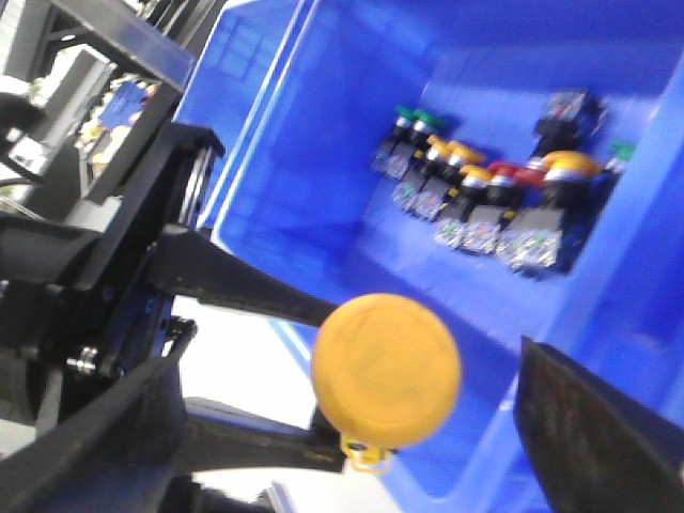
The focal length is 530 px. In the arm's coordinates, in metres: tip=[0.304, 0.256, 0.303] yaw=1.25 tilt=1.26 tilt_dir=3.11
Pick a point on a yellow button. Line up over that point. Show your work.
Yellow button: pixel (386, 363)
Where the gripper would land: (352, 388)
Gap right in the image: about 0.008 m
Gap up in the image: about 0.004 m
Image right, in the arm's axes = (cos(yaw), sin(yaw)) = (cos(1.25), sin(1.25)) = (0.315, 0.949)
Image up, in the arm's axes = (-sin(yaw), cos(yaw)) = (-0.949, 0.315)
Move = gap right * image right + gap up * image up = 0.008 * (0.315, 0.949) + 0.004 * (-0.949, 0.315) = (-0.001, 0.009) m
Goal = tip + move = (0.304, 0.256) + (-0.001, 0.009) = (0.303, 0.265) m
Length of the move = sqrt((-0.001)^2 + 0.009^2) = 0.009 m
Lined up to begin with (within 0.02 m)? 0.009 < 0.02, so yes
